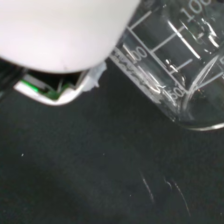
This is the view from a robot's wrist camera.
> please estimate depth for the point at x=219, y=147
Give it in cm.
Depth: 27.8 centimeters.
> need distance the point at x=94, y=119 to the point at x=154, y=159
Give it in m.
About 0.062 meters, straight-line.
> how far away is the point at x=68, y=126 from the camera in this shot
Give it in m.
Roughly 0.211 meters from the viewpoint.
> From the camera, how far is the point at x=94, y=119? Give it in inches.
That's 8.8 inches.
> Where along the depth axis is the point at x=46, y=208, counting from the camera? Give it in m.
Close to 0.190 meters.
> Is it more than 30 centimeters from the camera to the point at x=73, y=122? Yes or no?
No.
